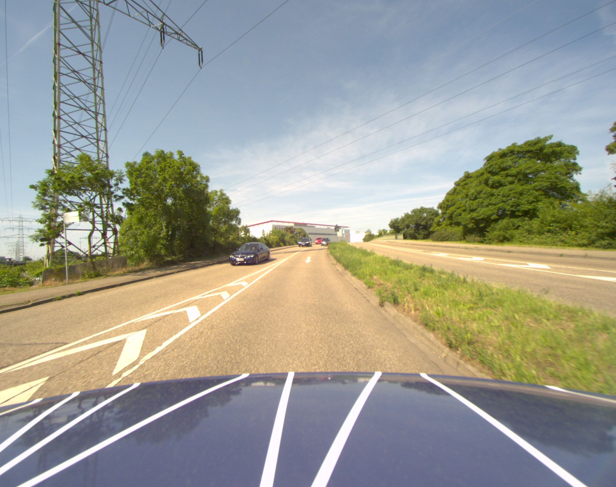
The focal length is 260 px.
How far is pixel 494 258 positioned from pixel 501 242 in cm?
1292

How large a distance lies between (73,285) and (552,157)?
1490 inches

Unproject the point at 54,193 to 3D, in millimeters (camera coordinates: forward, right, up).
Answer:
(11632, -12277, 2429)

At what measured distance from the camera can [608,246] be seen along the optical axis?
51.5ft

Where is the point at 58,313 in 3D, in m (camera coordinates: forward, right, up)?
(6.84, -7.12, -1.99)

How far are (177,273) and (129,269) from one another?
4.37 m

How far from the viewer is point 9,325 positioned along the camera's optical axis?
5.88m

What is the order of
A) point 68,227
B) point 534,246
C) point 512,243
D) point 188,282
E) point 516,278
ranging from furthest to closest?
point 512,243, point 534,246, point 68,227, point 188,282, point 516,278

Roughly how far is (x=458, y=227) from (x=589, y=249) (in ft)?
56.4

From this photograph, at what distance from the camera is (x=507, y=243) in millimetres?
21931

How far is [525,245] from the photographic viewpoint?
768 inches

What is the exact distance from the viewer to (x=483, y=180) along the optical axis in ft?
94.8

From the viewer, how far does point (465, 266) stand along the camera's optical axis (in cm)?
1119

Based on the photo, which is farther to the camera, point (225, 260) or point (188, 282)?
point (225, 260)

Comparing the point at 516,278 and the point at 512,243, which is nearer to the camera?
the point at 516,278

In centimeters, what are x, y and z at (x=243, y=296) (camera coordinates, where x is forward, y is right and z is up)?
(799, -207, -167)

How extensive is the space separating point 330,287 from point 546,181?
26.9 meters

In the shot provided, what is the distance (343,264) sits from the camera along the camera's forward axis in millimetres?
11702

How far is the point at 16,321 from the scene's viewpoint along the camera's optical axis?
6.13m

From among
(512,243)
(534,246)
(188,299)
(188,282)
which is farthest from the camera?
(512,243)

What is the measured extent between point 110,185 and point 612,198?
28.4 metres

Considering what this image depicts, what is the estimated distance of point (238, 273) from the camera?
530 inches

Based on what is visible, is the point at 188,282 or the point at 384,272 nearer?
the point at 384,272
